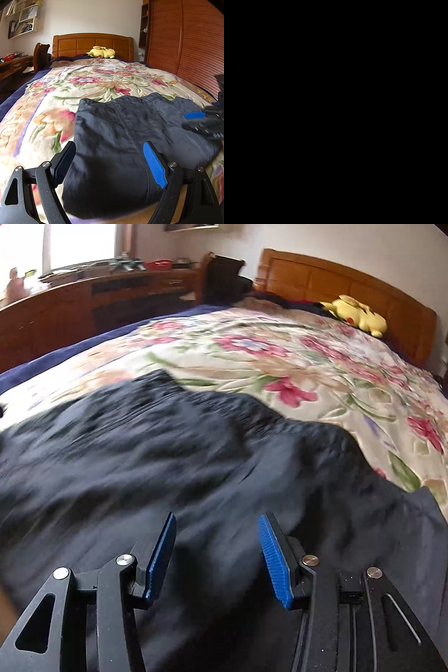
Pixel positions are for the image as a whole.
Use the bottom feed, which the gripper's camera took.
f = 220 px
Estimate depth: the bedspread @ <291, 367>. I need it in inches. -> It's 18.5 in away.
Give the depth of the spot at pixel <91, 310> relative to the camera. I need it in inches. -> Somewhere near 34.5 in.
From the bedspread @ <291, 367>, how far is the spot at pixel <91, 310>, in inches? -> About 42.9 in, straight-line.
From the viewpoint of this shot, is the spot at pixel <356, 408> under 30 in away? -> yes
